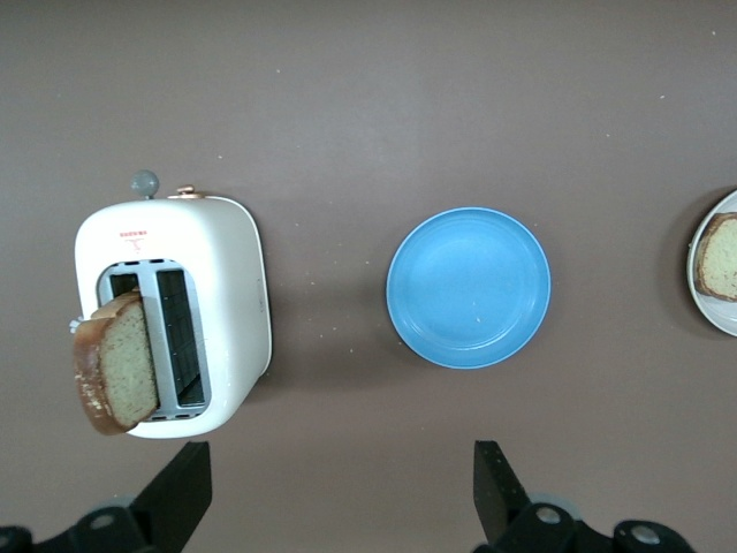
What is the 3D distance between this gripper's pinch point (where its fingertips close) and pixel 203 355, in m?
0.280

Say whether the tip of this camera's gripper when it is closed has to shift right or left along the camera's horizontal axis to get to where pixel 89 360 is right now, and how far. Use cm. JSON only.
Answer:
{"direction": "left", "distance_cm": 19.9}

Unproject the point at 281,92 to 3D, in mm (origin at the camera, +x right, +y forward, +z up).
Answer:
(-106, 519, 221)

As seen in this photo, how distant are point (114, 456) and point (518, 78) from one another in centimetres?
70.6

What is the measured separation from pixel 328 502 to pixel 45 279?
0.468m

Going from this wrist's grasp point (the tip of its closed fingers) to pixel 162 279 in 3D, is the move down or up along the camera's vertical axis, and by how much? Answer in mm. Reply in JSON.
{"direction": "up", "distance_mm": 65}

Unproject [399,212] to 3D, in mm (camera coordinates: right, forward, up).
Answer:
(32, 544, 85)

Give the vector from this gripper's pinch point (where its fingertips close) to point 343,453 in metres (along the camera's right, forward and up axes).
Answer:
(-0.028, 0.433, -0.168)

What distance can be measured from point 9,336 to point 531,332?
0.659 metres

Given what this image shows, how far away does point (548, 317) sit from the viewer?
569mm

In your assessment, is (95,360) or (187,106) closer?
(95,360)

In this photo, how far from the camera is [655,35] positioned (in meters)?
0.513

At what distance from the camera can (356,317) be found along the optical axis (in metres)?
0.566

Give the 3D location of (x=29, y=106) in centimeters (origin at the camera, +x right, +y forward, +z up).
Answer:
(-40.1, 51.7, 20.5)

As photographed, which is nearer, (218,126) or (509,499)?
(509,499)

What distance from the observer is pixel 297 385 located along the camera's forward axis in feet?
1.904

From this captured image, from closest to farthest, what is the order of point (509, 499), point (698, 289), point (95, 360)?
point (509, 499)
point (95, 360)
point (698, 289)

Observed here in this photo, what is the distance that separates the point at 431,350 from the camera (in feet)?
1.836

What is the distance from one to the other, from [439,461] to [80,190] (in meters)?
0.571

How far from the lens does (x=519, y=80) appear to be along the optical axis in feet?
1.706

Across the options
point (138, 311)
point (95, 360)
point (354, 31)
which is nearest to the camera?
point (95, 360)

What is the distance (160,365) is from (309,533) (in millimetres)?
360

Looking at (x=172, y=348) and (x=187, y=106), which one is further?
(x=187, y=106)

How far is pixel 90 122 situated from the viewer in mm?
521

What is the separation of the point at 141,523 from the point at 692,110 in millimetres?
662

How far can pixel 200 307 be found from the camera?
1.300 feet

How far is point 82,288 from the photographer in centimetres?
39.3
